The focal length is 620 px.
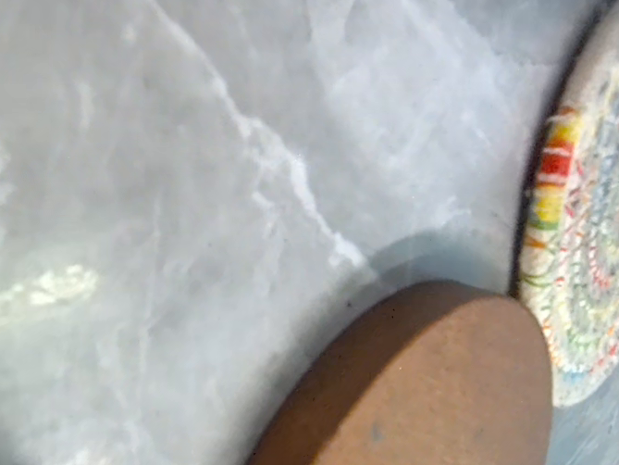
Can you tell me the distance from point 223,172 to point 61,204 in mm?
24

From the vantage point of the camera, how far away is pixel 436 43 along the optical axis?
0.375 feet

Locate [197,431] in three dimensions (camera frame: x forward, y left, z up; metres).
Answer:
(0.088, 0.017, -0.027)

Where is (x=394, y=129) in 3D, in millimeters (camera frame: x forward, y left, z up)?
(110, -12, 16)

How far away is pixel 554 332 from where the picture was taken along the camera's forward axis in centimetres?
17.0

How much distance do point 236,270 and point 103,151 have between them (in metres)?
0.03

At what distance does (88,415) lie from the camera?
2.86 inches

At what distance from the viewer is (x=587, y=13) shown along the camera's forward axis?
159 mm

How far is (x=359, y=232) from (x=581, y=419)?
0.16m

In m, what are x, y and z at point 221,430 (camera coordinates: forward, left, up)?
(0.092, 0.014, -0.028)

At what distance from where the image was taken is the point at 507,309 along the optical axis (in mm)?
133

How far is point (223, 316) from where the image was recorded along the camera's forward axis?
87 mm

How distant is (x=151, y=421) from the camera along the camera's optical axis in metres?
0.08

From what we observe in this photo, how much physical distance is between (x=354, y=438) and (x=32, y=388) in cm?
5.4

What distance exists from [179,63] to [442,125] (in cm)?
6.1

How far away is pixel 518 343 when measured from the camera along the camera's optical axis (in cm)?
14.3

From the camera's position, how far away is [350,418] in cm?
9.9
